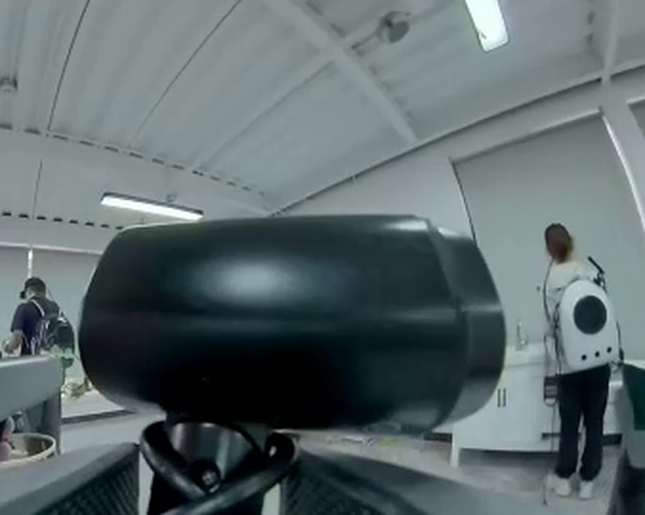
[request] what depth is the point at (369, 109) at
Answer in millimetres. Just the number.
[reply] 2486
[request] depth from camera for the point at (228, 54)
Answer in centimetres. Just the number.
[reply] 164.0
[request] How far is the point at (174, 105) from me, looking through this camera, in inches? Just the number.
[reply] 74.4
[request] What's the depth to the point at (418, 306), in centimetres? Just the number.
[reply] 7.8
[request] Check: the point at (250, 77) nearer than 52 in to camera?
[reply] No
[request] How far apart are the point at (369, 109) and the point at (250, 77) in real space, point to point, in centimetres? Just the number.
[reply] 104.9
